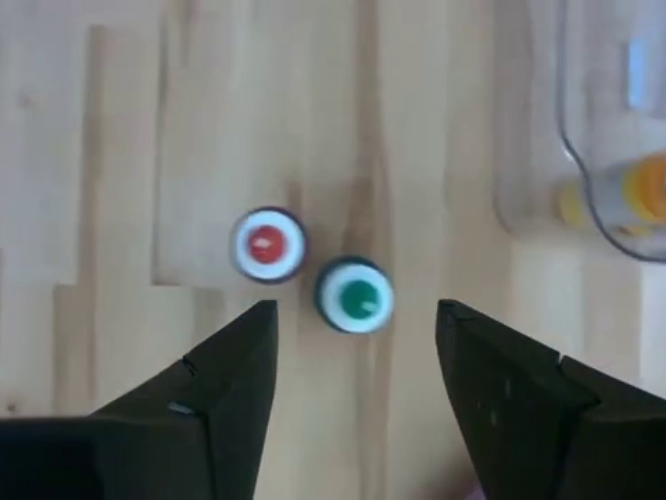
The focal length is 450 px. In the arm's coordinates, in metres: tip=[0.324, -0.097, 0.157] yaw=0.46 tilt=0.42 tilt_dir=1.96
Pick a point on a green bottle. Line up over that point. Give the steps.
Green bottle: at (355, 297)
Where the gripper would land: (345, 307)
Offset right in the image: about 0.004 m
Offset up in the image: about 0.004 m
Image right, in the arm's axes = (cos(yaw), sin(yaw)) = (cos(0.46), sin(0.46)) = (0.896, 0.444)
Image up, in the arm's axes = (-sin(yaw), cos(yaw)) = (-0.444, 0.896)
Move = offset right * image right + offset up * image up = 0.004 * (0.896, 0.444) + 0.004 * (-0.444, 0.896) = (0.002, 0.005) m
Target = tip + move = (0.324, -0.097) + (0.002, 0.005) = (0.326, -0.092) m
Distance to move = sqrt(0.002^2 + 0.005^2) = 0.005 m
Lined up before the move (within 0.02 m)? 0.005 < 0.02, so yes
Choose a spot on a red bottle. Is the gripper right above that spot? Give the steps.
Red bottle: at (267, 246)
Where the gripper would land: (345, 307)
Offset right in the image: about -0.031 m
Offset up in the image: about 0.023 m
Image right, in the arm's axes = (cos(yaw), sin(yaw)) = (cos(0.46), sin(0.46)) = (0.896, 0.444)
Image up, in the arm's axes = (-sin(yaw), cos(yaw)) = (-0.444, 0.896)
Move = offset right * image right + offset up * image up = -0.031 * (0.896, 0.444) + 0.023 * (-0.444, 0.896) = (-0.038, 0.007) m
Target = tip + move = (0.324, -0.097) + (-0.038, 0.007) = (0.286, -0.090) m
Distance to move = sqrt((-0.038)^2 + 0.007^2) = 0.039 m
Lined up (within 0.02 m)? 0.039 >= 0.02, so no
